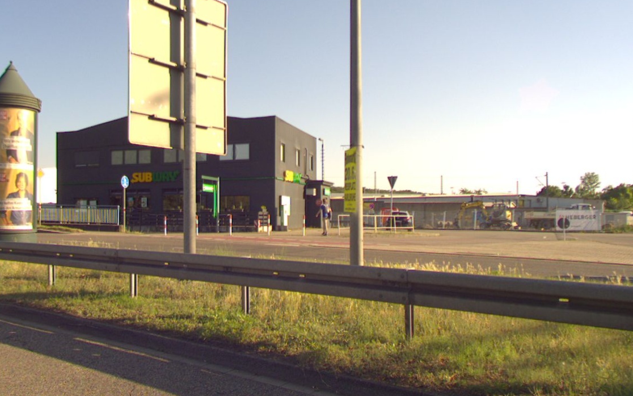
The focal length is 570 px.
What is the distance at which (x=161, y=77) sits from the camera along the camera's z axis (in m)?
9.75

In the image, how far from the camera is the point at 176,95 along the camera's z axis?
10048mm

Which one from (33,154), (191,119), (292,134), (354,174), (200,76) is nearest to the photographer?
(354,174)

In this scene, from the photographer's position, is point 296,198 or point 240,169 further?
point 296,198

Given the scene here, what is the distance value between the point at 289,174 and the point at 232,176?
4.06 meters

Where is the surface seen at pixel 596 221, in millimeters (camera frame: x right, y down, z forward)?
(23863, 1955, 52308)

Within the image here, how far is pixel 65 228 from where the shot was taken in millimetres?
30439

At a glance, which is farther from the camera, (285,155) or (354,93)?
(285,155)

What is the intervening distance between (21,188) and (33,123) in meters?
1.98

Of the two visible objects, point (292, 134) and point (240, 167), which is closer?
point (240, 167)

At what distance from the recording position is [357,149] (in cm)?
812

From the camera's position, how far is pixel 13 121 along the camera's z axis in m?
15.3

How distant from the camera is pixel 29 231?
1556 cm

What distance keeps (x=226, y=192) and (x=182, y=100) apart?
2758 centimetres

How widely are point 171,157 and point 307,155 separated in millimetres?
11138

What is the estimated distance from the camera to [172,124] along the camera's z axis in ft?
32.7

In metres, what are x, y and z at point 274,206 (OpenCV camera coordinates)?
(-2.78, 0.53, 36.78)

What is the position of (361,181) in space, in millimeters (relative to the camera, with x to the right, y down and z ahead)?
(626, -230, 8315)

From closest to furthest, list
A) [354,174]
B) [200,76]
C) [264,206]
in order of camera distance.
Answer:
[354,174] < [200,76] < [264,206]

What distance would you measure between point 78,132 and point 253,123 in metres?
14.3

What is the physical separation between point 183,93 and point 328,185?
116 ft

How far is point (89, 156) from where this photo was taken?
133ft

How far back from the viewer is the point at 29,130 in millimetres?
15639
